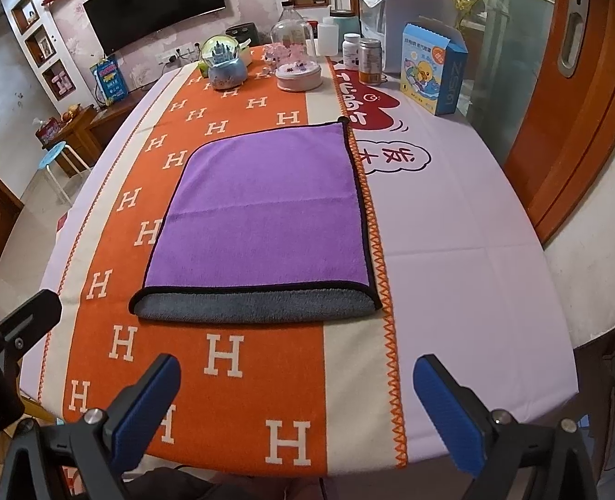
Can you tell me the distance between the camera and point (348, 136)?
454mm

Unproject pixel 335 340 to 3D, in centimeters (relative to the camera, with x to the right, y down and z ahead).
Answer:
(2.9, 9.2, 27.8)

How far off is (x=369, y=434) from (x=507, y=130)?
2.175ft

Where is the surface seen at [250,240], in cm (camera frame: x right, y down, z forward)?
(-7.2, -1.2, 35.0)

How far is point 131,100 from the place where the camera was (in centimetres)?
176.9

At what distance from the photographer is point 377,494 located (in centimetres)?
61.3

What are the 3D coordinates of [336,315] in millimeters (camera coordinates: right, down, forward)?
(30, 67, 282)

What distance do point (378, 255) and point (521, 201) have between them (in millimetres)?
298

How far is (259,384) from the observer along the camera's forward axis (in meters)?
0.259

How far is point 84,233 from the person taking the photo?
0.416 m

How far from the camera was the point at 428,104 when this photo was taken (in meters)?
0.487

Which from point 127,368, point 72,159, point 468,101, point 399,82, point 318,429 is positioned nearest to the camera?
point 318,429

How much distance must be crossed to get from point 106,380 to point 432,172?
1.813 ft

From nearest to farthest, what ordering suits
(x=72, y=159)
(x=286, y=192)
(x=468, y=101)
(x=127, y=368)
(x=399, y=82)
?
(x=127, y=368)
(x=286, y=192)
(x=399, y=82)
(x=468, y=101)
(x=72, y=159)

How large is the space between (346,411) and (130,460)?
0.731 ft

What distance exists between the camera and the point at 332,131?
0.455 m

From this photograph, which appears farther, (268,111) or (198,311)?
(268,111)

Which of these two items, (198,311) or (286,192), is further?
(286,192)

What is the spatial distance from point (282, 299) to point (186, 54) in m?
2.434

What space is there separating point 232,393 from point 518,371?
32.0 centimetres

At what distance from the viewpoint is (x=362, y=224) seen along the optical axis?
0.346 m

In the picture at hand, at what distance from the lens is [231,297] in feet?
0.959
